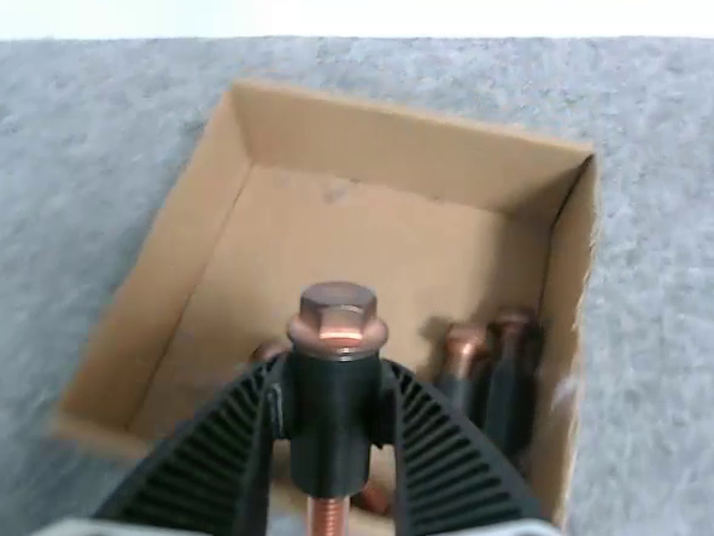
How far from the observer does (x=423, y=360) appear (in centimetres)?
23.0

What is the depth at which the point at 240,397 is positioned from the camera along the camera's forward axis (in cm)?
10.7

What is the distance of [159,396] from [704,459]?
216 mm

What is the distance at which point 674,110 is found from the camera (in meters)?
0.29

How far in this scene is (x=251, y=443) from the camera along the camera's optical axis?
0.311 feet

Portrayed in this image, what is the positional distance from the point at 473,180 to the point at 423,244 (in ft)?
0.12

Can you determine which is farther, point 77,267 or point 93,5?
point 93,5

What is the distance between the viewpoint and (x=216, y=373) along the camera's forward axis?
9.12 inches

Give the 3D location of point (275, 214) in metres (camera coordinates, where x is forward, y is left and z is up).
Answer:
(0.269, 0.040, 0.027)

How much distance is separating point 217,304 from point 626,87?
249 millimetres

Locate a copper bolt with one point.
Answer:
(338,318)

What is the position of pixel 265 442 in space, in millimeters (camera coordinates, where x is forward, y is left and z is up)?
(102, 17, -33)

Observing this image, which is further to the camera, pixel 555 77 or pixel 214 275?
pixel 555 77

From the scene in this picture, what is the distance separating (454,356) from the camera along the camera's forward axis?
21.5 centimetres

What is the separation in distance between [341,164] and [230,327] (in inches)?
3.70

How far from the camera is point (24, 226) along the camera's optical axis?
0.28 meters

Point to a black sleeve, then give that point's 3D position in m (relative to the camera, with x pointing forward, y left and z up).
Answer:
(335, 430), at (0.114, 0.004, -0.034)

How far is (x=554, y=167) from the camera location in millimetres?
230

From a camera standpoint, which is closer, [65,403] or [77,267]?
[65,403]
